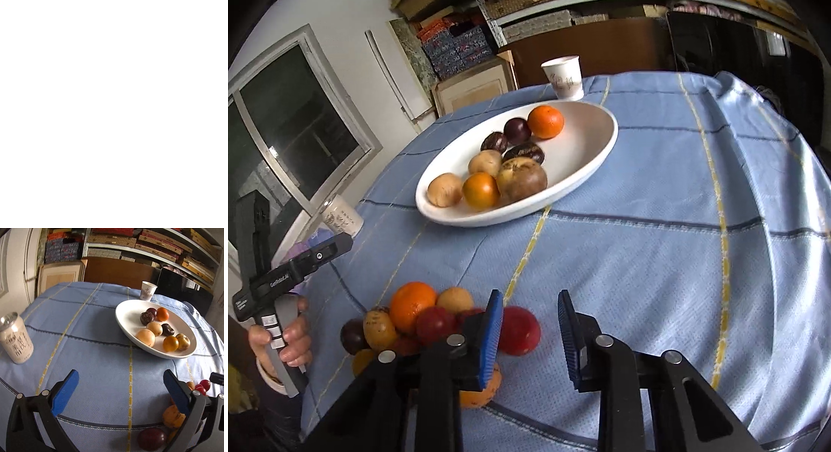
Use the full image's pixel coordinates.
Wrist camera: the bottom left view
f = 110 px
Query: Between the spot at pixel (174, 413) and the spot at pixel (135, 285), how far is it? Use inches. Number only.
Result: 50.6
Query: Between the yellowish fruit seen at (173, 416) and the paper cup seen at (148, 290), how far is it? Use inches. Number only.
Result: 17.8
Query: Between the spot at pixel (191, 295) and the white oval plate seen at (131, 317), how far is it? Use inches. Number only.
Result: 51.8
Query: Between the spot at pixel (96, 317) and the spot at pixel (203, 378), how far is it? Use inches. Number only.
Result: 13.6
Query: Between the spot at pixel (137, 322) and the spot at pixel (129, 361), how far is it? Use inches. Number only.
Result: 5.5
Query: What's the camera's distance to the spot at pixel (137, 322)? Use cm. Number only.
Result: 29.9
